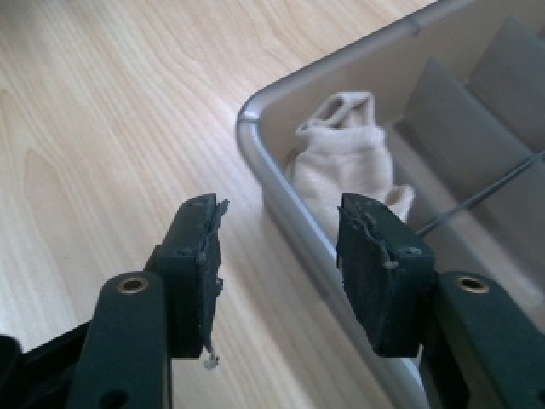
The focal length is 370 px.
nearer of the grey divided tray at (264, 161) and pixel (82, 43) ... grey divided tray at (264, 161)
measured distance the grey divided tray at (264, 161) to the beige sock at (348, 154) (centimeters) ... 4.2
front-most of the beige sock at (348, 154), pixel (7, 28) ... beige sock at (348, 154)
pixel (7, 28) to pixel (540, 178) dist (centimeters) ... 36.8
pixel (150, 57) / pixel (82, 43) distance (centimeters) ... 5.6
